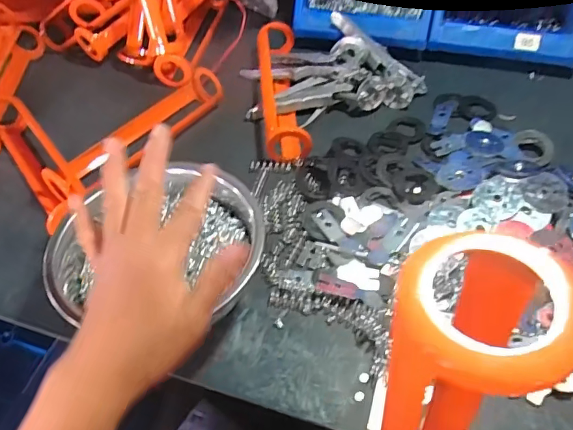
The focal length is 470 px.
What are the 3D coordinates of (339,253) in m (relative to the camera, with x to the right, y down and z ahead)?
(0.053, 0.039, 0.475)

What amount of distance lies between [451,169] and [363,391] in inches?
10.44

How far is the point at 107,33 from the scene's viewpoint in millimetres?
701

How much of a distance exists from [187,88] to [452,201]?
382mm

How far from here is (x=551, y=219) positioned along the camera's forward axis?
472 millimetres

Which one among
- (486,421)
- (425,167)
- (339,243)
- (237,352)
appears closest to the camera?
(486,421)

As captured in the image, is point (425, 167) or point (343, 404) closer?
point (343, 404)

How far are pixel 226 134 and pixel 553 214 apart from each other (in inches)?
15.11

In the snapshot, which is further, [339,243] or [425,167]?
[425,167]

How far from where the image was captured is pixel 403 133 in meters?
0.596

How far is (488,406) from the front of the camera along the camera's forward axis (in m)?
0.379

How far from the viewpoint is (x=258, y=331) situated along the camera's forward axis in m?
0.432

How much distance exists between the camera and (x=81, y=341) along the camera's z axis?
0.920ft

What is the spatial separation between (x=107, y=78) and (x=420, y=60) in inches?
18.81

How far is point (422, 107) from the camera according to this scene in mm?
626

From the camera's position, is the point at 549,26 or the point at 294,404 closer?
the point at 294,404

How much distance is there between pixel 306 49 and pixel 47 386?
59.4cm

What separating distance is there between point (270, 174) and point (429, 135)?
0.206 m

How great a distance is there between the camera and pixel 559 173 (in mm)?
517

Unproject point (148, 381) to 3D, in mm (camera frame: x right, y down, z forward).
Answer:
(-80, 96, 275)

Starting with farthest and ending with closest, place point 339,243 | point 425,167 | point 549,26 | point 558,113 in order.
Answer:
point 549,26
point 558,113
point 425,167
point 339,243

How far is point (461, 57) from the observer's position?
684mm

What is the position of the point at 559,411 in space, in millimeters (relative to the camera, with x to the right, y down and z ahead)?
(216, 155, 375)
